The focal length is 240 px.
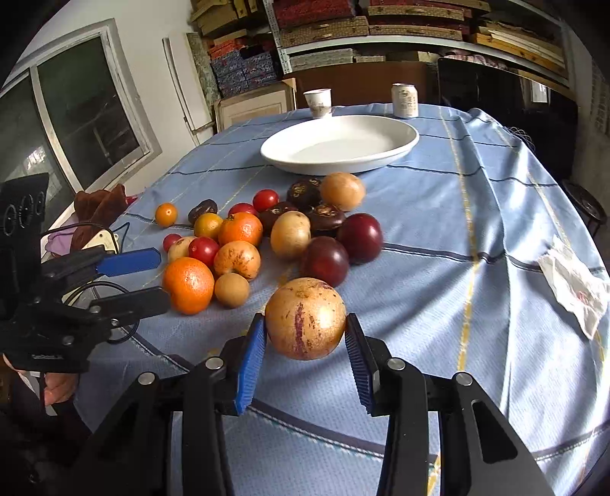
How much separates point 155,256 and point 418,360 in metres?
0.213

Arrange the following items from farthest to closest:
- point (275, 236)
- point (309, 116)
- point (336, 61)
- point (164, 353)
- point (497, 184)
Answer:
point (336, 61) → point (309, 116) → point (497, 184) → point (275, 236) → point (164, 353)

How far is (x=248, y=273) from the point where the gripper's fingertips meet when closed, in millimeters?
83

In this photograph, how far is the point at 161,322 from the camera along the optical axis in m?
0.177

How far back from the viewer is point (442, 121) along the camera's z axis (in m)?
0.432

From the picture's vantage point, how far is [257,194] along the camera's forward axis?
10.27 inches

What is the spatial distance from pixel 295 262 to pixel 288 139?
30.5 centimetres

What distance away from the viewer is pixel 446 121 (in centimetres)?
43.0

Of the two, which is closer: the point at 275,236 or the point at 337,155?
the point at 275,236

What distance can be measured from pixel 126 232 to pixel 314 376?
43.7 cm

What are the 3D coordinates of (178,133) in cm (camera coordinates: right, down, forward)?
(-87.5, -86.2, 126.0)

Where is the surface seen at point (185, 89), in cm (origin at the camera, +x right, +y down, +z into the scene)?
(-84.6, -119.5, 115.3)

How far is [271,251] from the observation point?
0.224 meters

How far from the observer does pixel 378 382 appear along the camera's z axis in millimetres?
71

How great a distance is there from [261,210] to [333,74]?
1.326m

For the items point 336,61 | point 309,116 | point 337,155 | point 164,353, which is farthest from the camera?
point 336,61

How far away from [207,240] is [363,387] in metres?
0.177

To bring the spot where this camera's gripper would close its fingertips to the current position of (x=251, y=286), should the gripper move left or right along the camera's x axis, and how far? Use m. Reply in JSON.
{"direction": "left", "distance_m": 0.048}

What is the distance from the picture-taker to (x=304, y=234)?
7.67 inches

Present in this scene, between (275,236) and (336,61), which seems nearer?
(275,236)

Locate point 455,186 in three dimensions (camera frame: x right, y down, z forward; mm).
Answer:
(189, -94, 244)

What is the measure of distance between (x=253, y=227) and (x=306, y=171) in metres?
0.118

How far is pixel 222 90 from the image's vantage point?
4.565 feet

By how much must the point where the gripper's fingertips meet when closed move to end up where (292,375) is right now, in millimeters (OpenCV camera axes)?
(-10, 33, 1)

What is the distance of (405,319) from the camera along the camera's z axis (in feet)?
0.480

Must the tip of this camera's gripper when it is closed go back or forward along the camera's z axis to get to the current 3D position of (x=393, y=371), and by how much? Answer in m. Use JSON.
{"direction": "back", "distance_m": 0.057}

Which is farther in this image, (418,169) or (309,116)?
(309,116)
